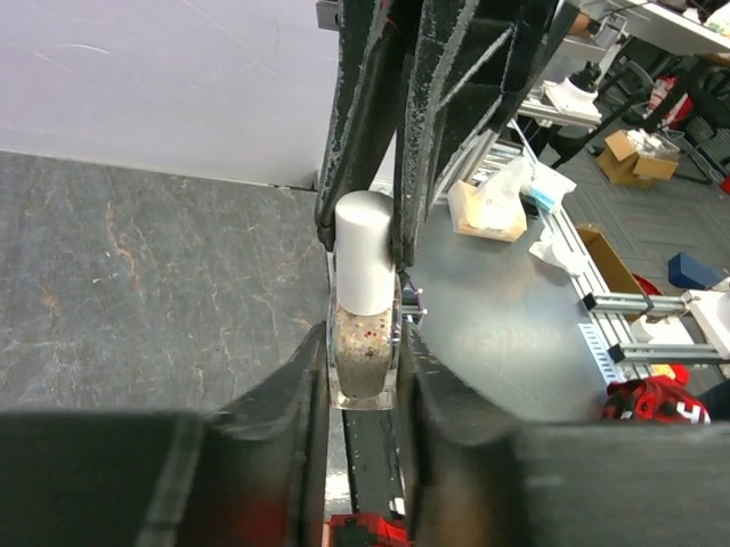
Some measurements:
- What's the camera's distance to the surface at [366, 413], in cm?
- 59.8 centimeters
- Of the surface at [259, 402] and the surface at [690, 130], which one is farther from the camera?
- The surface at [690, 130]
- Depth of the surface at [611, 182] from the viewer, in cm?
- 307.6 centimeters
- Work out how far the surface at [492, 101] is from the camera's viewpoint. Measure in cm.
- 14.7 centimeters
- Does the surface at [176, 353] lie farther from the camera than the surface at [258, 397]?
- Yes
- If you stretched a string from the surface at [611, 182] straight to the surface at [258, 397], how long would it be, in cm?
- 349.6 centimeters
